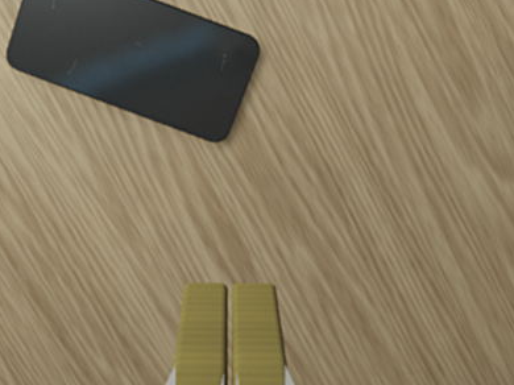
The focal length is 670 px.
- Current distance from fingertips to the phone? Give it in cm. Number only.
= 29.8
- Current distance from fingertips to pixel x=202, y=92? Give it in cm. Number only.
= 29.0
